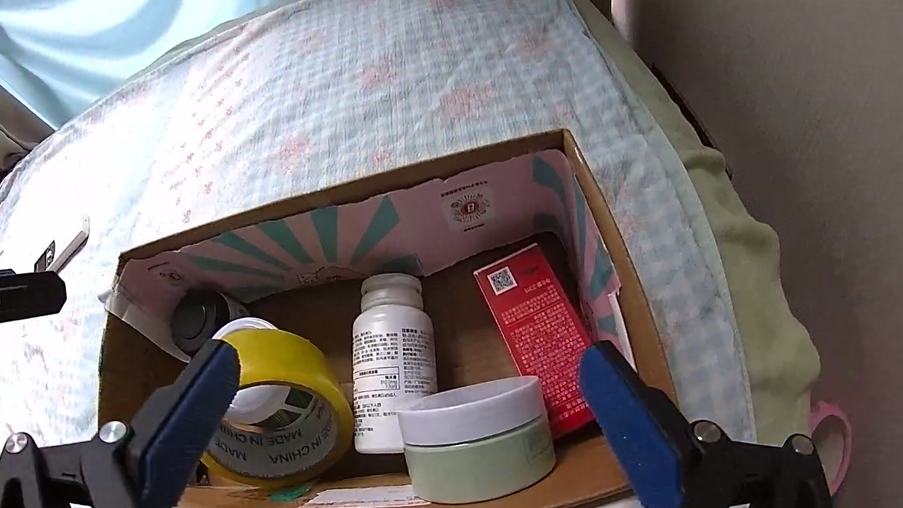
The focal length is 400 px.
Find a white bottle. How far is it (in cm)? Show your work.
Location: (393, 340)
Opposite edges: (353, 363), (434, 363)
Span in the image = 434 - 353 = 81 px
Real span: about 4.6 cm
Distance from the camera = focal length * real span / span in the image = 400 * 4.6 / 81 = 22.7 cm
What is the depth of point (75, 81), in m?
0.870
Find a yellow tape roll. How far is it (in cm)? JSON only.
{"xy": [287, 449], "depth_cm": 21.0}
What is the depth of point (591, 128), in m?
0.304
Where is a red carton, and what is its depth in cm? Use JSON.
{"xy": [543, 331], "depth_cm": 19.9}
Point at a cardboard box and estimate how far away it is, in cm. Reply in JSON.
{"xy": [587, 476], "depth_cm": 12.9}
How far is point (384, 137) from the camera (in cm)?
36.0
